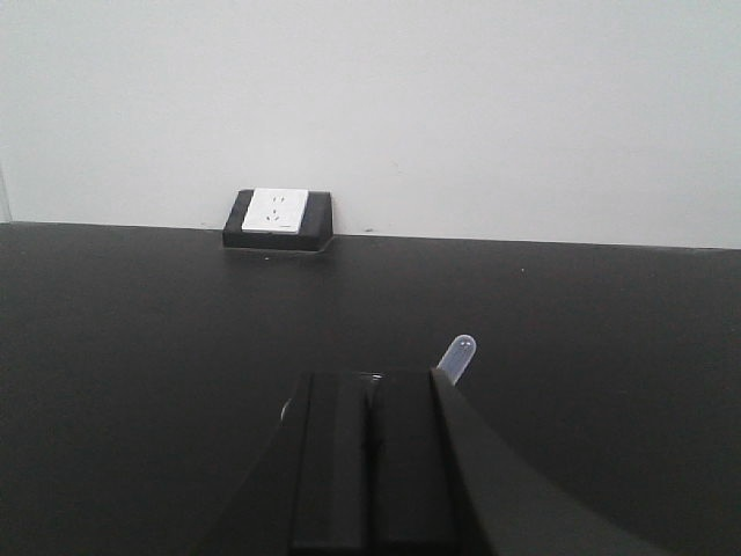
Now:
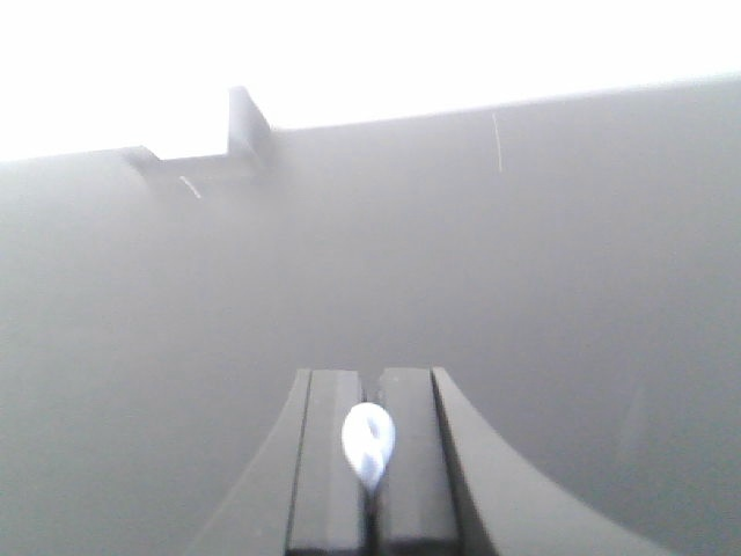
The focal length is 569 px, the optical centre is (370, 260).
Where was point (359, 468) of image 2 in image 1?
moved
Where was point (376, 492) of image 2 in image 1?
moved
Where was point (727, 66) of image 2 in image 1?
[709, 184]
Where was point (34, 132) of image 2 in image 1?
[134, 195]
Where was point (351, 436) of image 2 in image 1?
moved
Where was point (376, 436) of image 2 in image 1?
moved
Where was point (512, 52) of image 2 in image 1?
[534, 160]
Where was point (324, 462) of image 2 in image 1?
moved
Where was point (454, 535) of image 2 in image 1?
on the gripper
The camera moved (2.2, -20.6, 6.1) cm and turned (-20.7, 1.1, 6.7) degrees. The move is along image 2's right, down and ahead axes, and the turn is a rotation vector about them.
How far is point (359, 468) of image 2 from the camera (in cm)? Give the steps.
Same point in image 1: it moved, so can't triangulate
Depth ≈ 8.6 cm
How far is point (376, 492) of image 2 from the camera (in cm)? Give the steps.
Same point in image 1: it moved, so can't triangulate
Depth ≈ 8.3 cm
